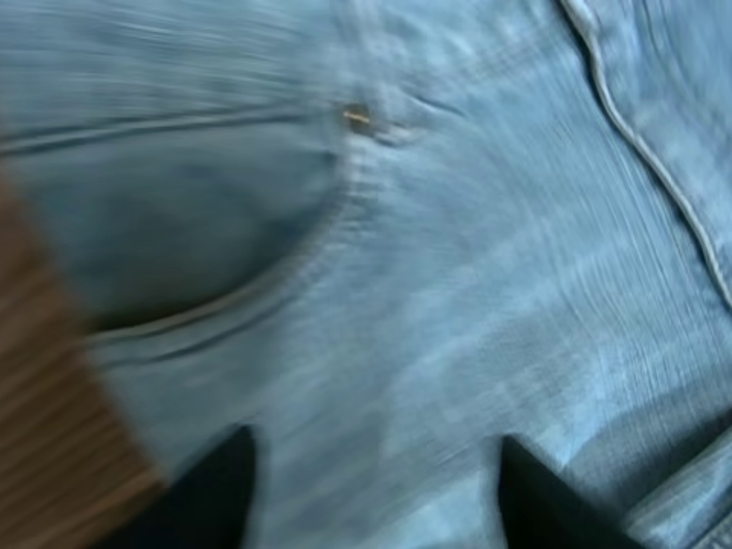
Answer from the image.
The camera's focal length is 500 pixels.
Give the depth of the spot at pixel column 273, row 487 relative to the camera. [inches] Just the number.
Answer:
6.8
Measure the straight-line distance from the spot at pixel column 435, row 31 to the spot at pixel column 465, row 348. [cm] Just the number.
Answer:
10.9
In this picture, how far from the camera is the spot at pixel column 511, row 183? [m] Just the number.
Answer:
0.174
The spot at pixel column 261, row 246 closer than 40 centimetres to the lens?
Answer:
Yes
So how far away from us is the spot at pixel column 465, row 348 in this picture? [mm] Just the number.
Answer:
180
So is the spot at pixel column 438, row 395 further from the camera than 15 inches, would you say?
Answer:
No
